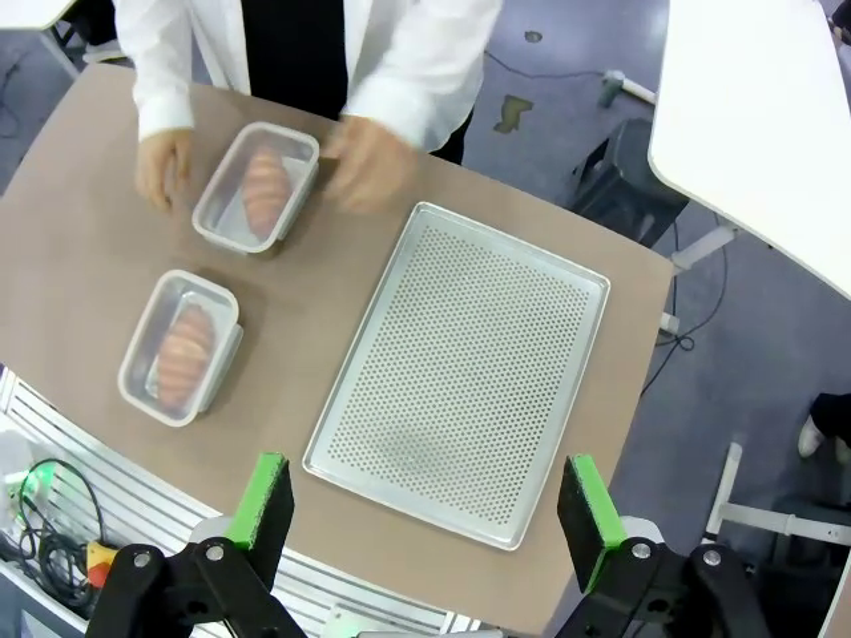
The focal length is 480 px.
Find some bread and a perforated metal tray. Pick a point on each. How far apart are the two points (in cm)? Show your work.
Bread: at (267, 185), depth ≈ 67.4 cm
Perforated metal tray: at (444, 418), depth ≈ 62.9 cm
Gap across the image ≈ 42.3 cm
Depth gap = 67.4 − 62.9 = 4.5 cm
Straight-line distance = √(gap across the image² + depth gap²) = √(42.3² + 4.5²) = 42.5 cm
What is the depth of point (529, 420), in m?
0.63
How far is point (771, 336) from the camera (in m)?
1.60
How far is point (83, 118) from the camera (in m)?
0.69
